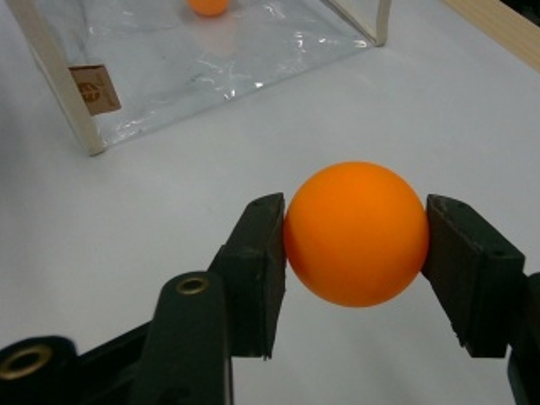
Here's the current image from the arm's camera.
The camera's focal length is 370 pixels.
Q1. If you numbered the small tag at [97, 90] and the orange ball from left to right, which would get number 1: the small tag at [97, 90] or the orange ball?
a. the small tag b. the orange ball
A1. a.

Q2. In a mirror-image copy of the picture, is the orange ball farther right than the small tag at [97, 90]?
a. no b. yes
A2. a.

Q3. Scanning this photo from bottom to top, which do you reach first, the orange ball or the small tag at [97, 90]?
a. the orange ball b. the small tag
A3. a.

